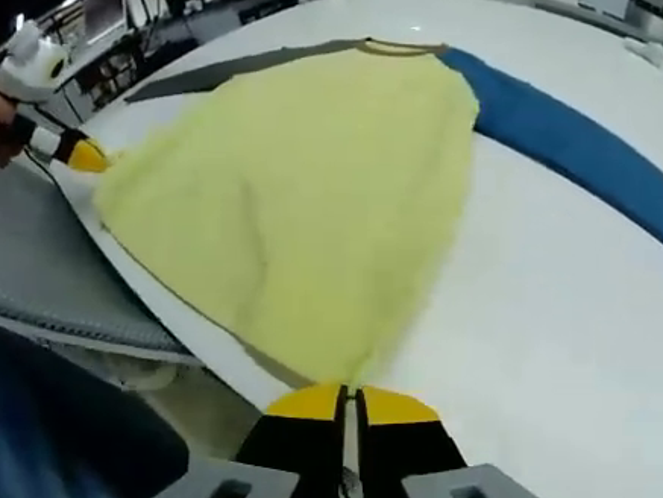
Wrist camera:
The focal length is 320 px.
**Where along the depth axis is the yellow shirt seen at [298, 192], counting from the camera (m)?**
0.213

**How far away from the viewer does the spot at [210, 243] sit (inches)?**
8.1

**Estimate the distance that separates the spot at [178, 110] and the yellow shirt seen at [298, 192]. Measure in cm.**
30.1

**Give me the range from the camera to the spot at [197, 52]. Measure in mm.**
631

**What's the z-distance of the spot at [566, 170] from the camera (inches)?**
7.6

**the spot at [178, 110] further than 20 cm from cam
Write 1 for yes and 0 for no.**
1

